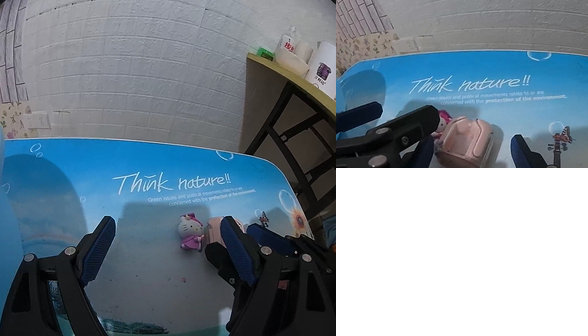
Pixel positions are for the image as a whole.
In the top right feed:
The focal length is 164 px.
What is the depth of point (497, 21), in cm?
58.9
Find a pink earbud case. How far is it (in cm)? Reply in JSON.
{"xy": [467, 146], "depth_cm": 11.4}
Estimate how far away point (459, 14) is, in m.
0.614
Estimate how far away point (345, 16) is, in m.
0.777
